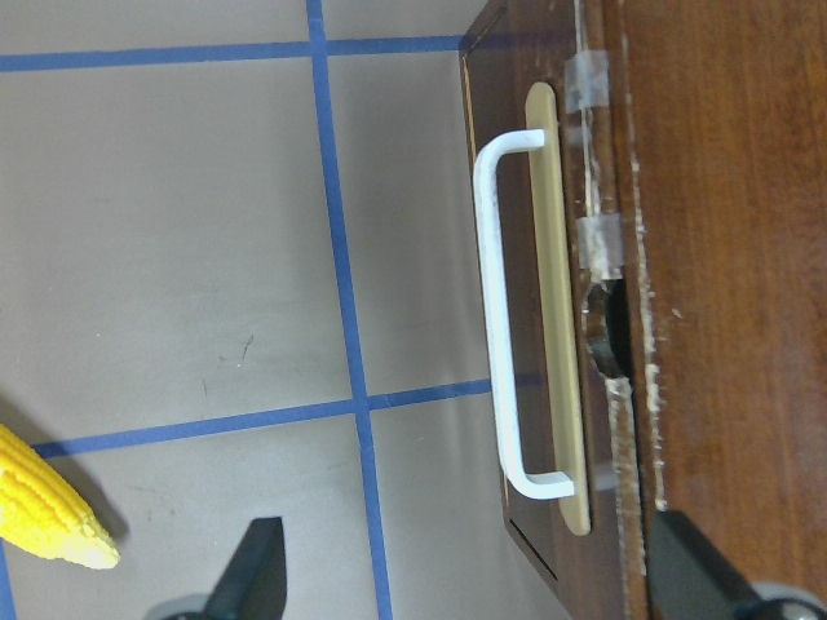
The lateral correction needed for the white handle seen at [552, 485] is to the right.
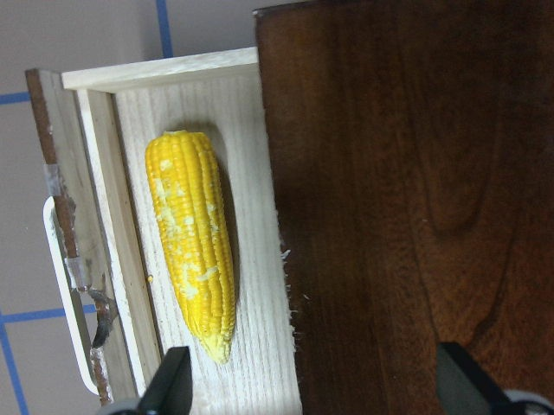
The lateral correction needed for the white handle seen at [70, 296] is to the left.
